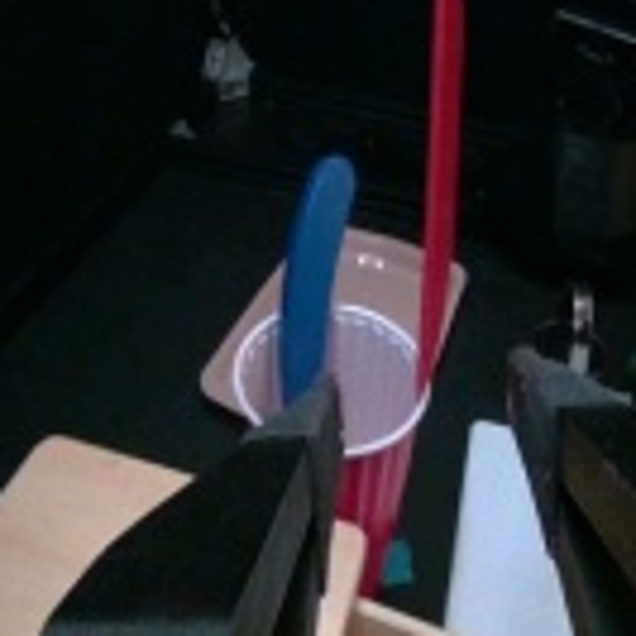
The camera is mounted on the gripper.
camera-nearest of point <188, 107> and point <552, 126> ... Point <552, 126>
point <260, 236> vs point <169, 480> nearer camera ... Point <169, 480>
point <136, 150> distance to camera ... 0.706m
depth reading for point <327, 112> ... 0.828m
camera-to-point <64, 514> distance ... 0.294m
